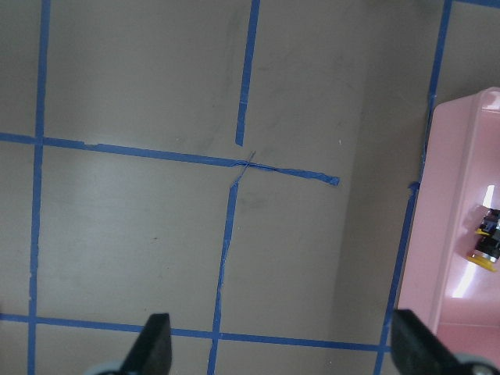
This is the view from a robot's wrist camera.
Query: How far are the pincers' tips from the pink bin at (451, 293)?
Result: about 0.446 metres
